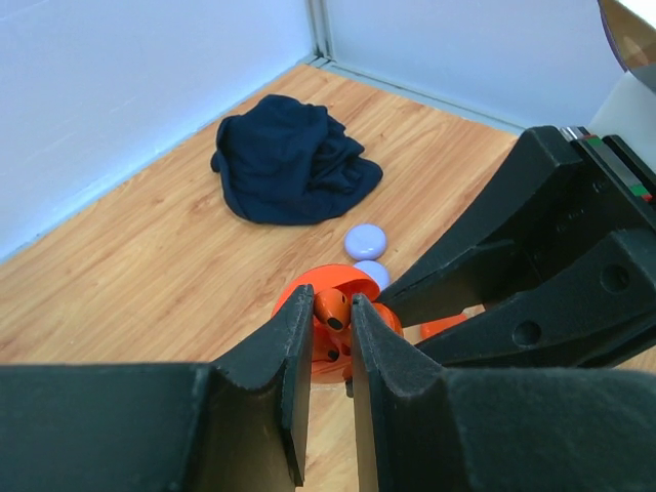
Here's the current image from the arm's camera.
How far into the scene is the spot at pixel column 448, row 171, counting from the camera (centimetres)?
Around 54.7 centimetres.
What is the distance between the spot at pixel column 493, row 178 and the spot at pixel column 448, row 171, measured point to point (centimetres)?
That's roughly 41.6 centimetres.
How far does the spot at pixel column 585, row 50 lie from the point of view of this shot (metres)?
Around 0.535 metres.
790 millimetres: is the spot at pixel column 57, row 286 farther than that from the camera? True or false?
False.
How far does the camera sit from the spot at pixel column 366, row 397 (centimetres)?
The camera is 7.5 centimetres from the spot at pixel column 366, row 397.
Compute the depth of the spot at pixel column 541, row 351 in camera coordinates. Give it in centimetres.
That's 13.3 centimetres.
